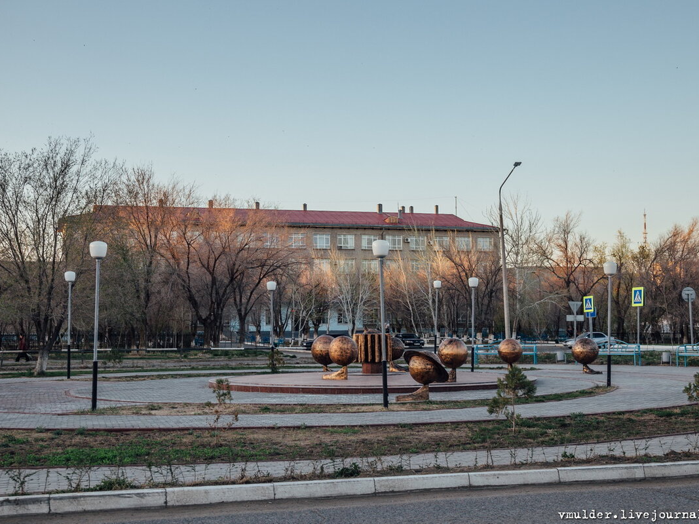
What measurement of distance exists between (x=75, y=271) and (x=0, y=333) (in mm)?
19815

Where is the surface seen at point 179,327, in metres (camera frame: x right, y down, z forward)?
(-12.88, 4.95, 53.89)

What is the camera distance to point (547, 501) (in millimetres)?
6632

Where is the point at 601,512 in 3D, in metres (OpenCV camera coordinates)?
(2.18, 2.17, 6.17)

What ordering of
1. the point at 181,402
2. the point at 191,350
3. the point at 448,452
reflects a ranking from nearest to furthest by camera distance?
the point at 448,452
the point at 181,402
the point at 191,350

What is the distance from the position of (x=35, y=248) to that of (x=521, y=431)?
2347 centimetres

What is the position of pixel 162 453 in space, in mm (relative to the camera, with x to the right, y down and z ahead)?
(-2348, 2410, 8931)

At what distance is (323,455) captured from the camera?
8.71 meters

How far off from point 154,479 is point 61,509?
3.53 ft

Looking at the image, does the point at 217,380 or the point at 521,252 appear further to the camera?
the point at 521,252

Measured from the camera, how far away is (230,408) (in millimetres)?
14345

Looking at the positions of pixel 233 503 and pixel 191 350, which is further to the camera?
pixel 191 350

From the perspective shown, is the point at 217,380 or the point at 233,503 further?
the point at 217,380

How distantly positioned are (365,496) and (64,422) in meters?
7.61

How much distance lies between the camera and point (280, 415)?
13.3 m

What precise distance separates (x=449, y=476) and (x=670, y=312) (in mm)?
49520

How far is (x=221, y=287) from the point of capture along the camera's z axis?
159ft

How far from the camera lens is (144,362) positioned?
33660 millimetres

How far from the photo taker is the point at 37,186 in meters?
28.5

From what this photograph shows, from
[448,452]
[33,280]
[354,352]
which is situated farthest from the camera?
[33,280]

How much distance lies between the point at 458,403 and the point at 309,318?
5145cm

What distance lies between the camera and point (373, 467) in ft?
24.9

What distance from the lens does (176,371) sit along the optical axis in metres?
28.2
